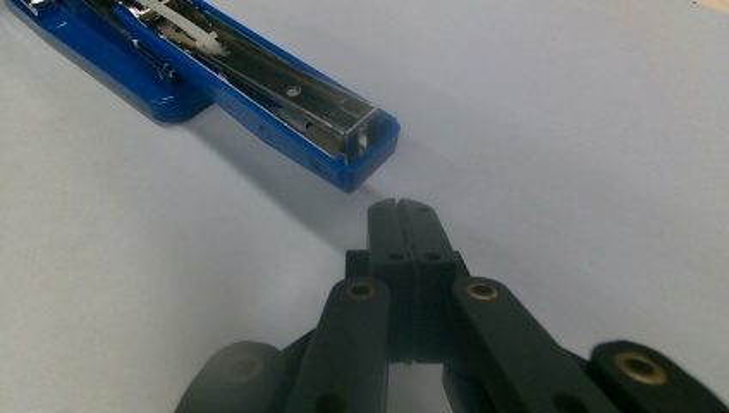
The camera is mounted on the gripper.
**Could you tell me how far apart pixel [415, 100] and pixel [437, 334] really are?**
11.0 cm

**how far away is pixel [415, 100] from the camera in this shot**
16.1 cm

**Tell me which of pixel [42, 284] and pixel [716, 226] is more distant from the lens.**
Pixel [716, 226]

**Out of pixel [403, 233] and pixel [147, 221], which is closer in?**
Pixel [403, 233]

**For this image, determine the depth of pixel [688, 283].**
12.5 cm

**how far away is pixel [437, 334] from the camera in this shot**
7.8 cm

